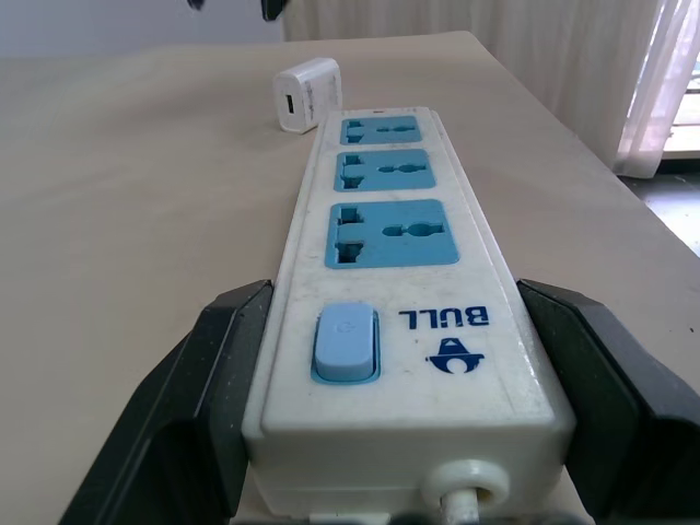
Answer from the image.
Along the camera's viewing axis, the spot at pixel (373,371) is 3.0 inches out.
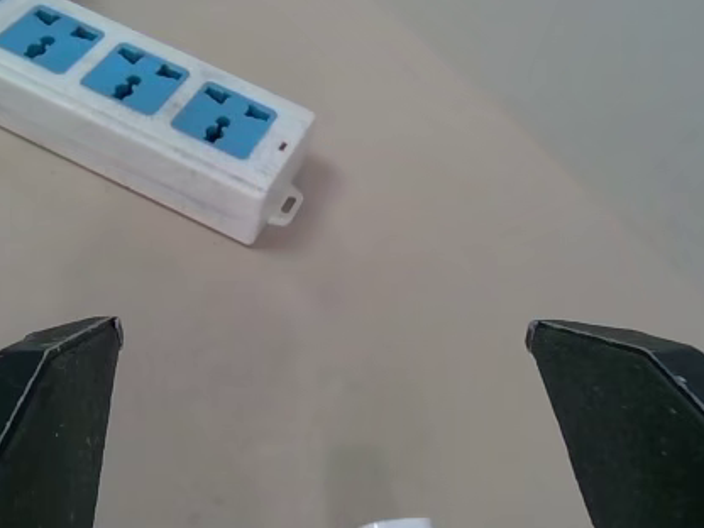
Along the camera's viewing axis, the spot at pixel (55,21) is 10.7 inches out.
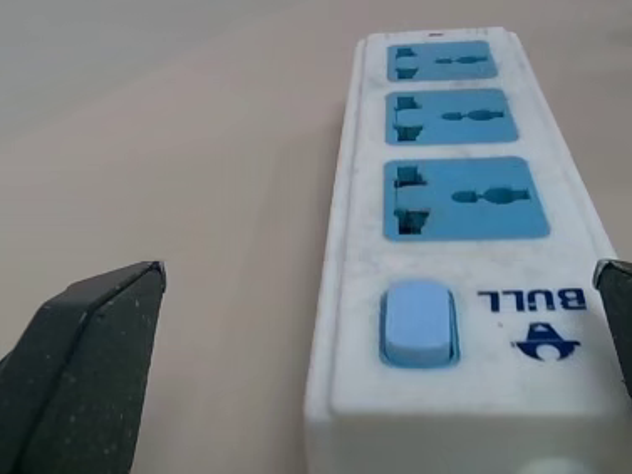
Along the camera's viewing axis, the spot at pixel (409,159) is 6.3 inches out.
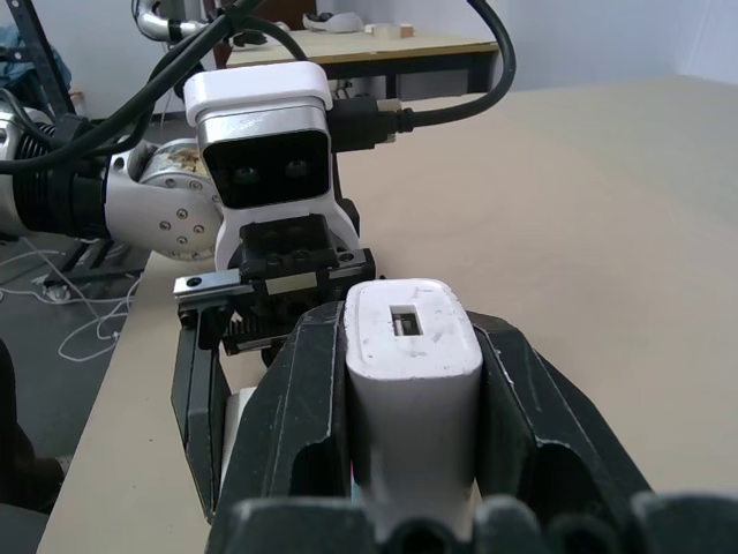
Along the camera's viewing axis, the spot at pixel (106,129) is 6.2 inches out.
